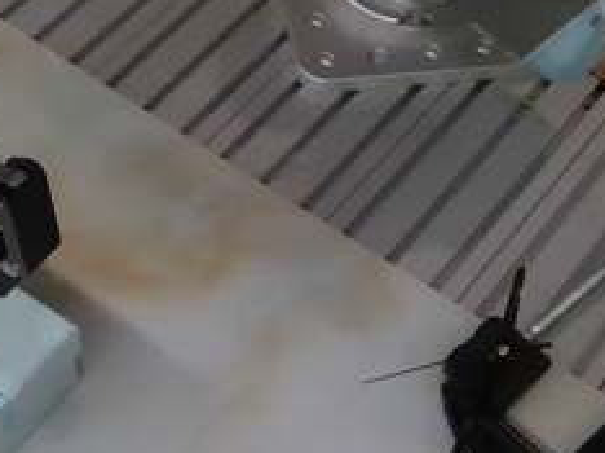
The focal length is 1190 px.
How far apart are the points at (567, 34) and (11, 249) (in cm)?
49.9
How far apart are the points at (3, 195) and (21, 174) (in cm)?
1.3
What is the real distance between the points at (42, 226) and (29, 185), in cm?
3.5
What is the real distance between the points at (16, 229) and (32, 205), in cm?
1.4
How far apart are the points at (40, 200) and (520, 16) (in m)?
0.488
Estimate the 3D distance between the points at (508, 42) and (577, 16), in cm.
6.8
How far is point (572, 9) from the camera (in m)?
0.855
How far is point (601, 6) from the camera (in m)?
0.845
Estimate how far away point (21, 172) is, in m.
0.543
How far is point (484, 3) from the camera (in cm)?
90.6
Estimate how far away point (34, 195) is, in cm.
55.5
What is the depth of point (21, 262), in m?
0.575
